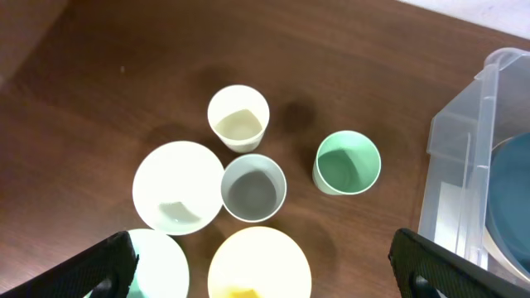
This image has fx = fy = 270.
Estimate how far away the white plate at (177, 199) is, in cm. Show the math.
True size: about 12.1 cm
Edges: (178, 141), (178, 234)
Size in the image = 234 - 141 = 93 px
Distance = focal length * true size / size in the image = 270 * 12.1 / 93 = 35.1 cm
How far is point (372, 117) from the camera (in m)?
0.429
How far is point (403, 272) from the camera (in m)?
0.088
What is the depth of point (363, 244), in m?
0.371
